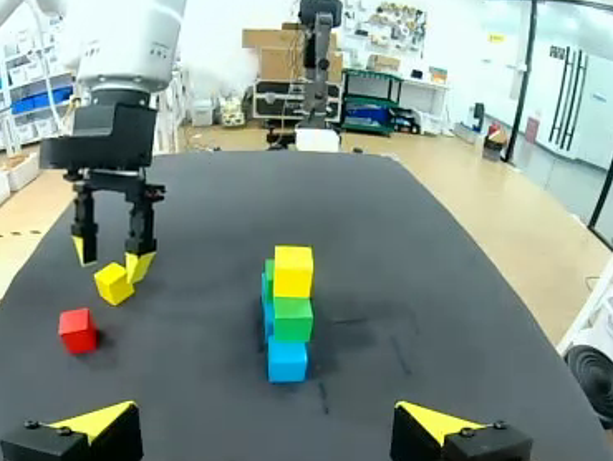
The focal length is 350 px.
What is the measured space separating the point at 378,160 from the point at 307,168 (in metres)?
0.193

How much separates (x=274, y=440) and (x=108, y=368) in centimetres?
16.5

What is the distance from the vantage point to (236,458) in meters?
0.210

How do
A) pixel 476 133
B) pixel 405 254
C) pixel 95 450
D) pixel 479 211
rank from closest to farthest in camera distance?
pixel 95 450
pixel 405 254
pixel 479 211
pixel 476 133

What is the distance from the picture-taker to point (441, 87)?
4177 millimetres

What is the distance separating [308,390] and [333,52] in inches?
148.85

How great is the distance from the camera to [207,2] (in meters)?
3.386

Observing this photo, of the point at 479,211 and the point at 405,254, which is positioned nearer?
the point at 405,254

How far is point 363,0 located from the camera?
363.7 centimetres

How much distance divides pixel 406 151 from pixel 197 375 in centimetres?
352.7

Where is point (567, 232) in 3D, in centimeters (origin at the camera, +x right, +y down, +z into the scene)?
(226.3, -8.4, 242.9)

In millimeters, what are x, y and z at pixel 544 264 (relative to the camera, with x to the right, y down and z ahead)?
(1586, 156, 1939)

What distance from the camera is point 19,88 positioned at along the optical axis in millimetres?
3141

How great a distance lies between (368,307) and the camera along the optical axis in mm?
367

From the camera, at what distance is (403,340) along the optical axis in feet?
1.075

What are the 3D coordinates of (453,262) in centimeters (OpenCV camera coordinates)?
(20.5, 3.9, 45.9)

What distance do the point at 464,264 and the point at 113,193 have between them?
1.941 feet

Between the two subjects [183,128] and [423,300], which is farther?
[183,128]

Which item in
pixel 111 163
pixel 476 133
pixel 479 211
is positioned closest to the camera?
pixel 111 163

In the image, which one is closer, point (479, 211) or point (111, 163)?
point (111, 163)

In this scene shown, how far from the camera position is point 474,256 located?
0.479 m

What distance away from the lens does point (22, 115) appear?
3.235 m

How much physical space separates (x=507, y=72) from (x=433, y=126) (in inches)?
53.21
